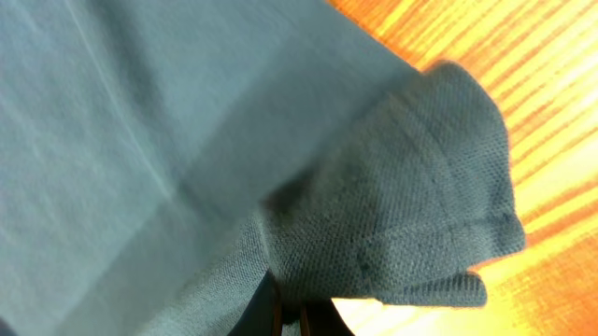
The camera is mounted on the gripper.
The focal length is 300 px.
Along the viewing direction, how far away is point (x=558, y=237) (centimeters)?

15.7 cm.

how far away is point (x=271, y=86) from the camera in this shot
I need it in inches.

6.6 in.

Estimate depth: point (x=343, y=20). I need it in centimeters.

14.9 cm.

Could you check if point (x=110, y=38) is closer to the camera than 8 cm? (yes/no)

No.

